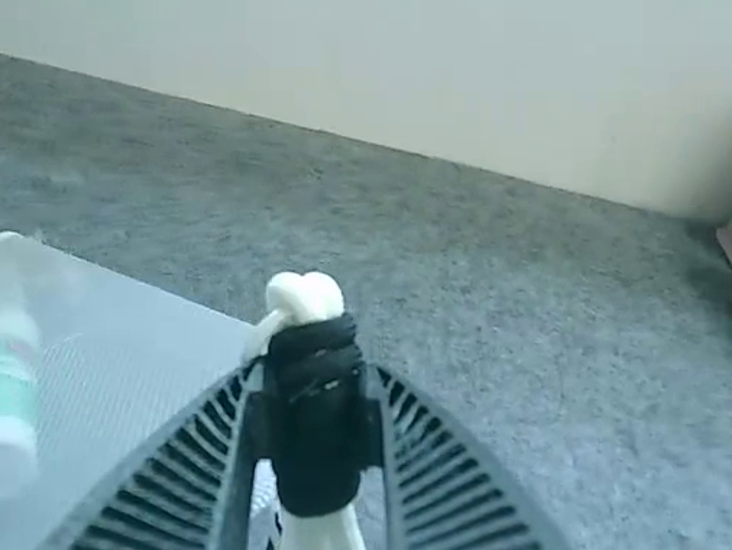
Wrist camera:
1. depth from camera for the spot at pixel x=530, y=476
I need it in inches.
12.1
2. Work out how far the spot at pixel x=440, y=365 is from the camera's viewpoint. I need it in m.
0.343
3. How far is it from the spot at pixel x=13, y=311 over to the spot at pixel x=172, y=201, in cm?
11.6
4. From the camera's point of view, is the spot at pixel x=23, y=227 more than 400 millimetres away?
no
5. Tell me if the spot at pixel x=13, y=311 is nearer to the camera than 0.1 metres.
no
